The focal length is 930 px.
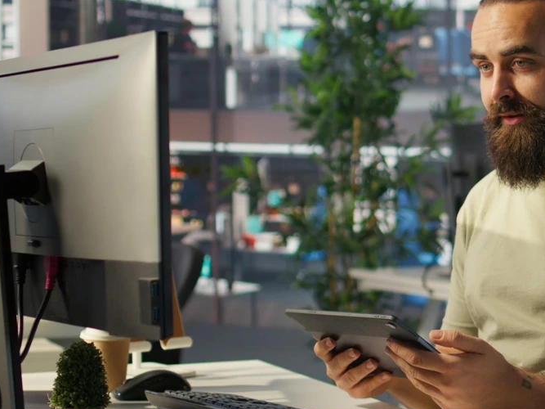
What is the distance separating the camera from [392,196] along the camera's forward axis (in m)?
5.07

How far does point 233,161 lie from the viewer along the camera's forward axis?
247 inches

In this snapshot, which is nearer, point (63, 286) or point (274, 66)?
point (63, 286)

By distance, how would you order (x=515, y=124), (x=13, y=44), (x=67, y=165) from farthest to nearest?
(x=13, y=44), (x=515, y=124), (x=67, y=165)

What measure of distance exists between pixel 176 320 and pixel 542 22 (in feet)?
2.93

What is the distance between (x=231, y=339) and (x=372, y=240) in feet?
5.30

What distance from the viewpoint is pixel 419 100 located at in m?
6.07

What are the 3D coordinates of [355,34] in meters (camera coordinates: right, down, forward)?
(0.44, -0.90, 4.89)

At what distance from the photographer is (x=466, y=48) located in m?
6.05

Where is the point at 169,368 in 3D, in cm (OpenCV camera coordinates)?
(-23, 37, 213)

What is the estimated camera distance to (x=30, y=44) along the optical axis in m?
5.65

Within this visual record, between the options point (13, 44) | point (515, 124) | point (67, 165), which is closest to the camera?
point (67, 165)

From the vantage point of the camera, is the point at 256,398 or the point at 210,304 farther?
the point at 210,304

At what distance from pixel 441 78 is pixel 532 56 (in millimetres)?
4463

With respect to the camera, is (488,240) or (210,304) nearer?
(488,240)

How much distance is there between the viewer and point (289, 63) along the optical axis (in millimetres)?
6242

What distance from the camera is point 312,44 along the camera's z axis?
6.14 metres

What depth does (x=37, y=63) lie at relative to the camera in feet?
4.53

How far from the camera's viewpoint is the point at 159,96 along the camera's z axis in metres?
1.13

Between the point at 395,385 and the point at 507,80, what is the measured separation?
23.8 inches

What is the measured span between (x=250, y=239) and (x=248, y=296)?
405 millimetres

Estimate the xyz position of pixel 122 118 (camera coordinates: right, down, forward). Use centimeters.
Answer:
(-19, -11, 118)

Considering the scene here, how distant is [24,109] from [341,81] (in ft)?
11.9
